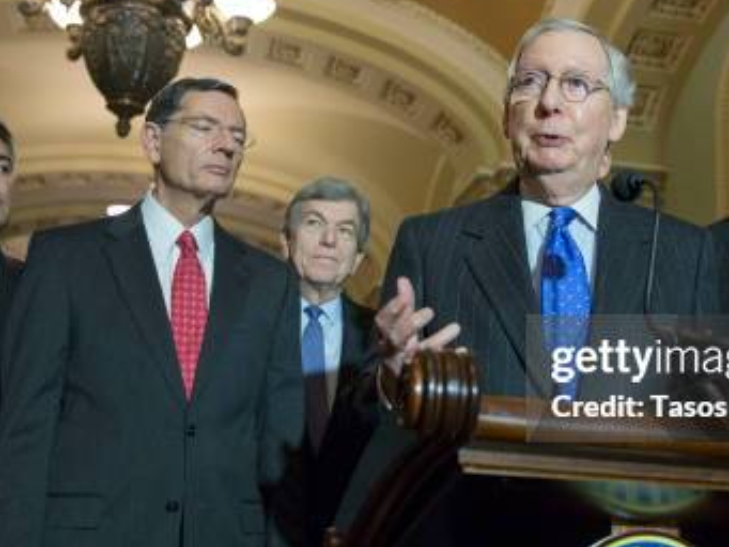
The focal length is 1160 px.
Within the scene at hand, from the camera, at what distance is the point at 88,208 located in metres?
13.5

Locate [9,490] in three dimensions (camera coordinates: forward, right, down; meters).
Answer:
(2.07, -0.62, 0.38)

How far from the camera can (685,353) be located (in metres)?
1.27

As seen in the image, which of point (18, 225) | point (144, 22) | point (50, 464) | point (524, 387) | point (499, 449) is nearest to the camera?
point (499, 449)

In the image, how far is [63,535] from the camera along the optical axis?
2.12m

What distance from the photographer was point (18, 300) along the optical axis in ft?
7.31

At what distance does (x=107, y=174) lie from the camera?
41.2 feet

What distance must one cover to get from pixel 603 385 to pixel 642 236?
0.54 metres

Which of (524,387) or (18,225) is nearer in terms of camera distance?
(524,387)

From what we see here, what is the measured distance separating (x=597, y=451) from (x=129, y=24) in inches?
196

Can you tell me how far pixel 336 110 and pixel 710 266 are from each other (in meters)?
9.31

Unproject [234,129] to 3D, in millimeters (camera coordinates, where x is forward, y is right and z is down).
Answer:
(2485, -280, -310)

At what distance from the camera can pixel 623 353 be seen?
1297 mm

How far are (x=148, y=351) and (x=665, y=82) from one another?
20.6ft

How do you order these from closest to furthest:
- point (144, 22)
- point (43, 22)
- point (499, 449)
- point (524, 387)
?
point (499, 449)
point (524, 387)
point (144, 22)
point (43, 22)

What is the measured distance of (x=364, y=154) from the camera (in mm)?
11809

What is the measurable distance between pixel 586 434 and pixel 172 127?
163 centimetres

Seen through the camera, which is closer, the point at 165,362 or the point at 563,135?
the point at 563,135

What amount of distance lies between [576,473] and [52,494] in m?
1.35

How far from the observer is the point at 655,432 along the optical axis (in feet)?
3.48

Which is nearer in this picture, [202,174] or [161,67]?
[202,174]

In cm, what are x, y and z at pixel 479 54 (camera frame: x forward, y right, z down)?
(886, 89, -169)

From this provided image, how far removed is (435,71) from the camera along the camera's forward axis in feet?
29.5
